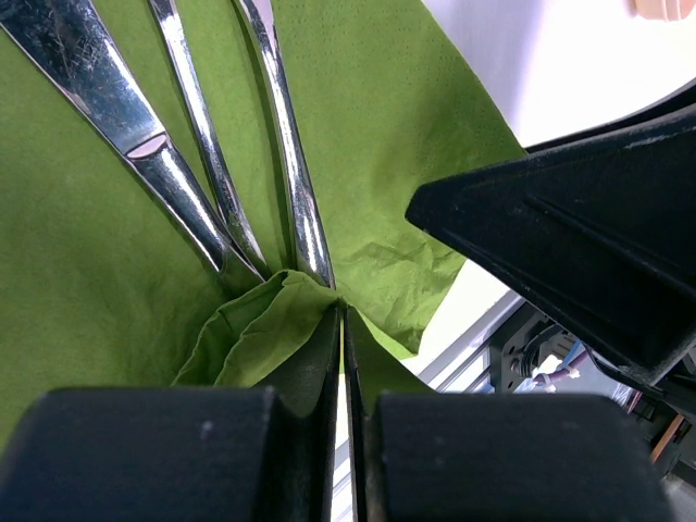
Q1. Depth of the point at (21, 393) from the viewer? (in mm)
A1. 102

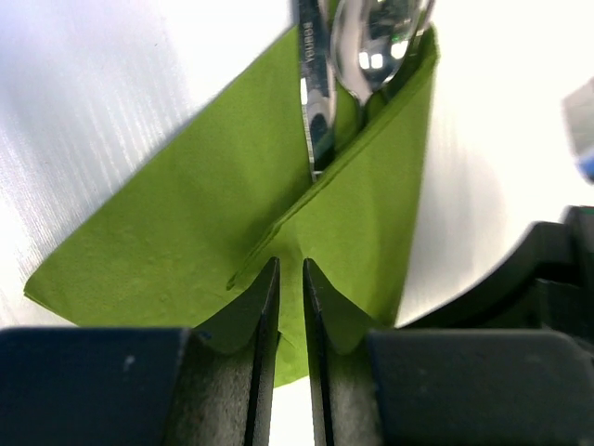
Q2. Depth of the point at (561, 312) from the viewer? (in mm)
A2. 102

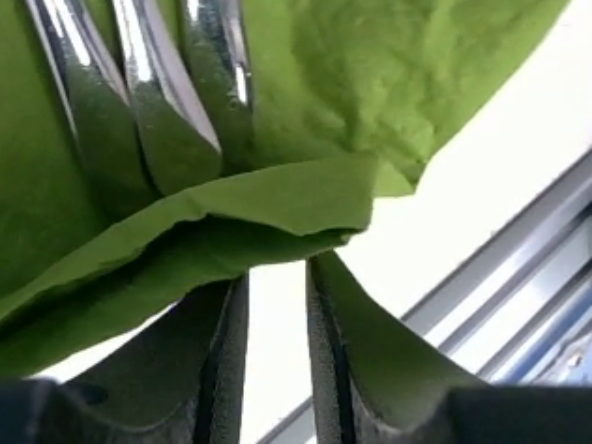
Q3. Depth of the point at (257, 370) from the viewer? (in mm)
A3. 206

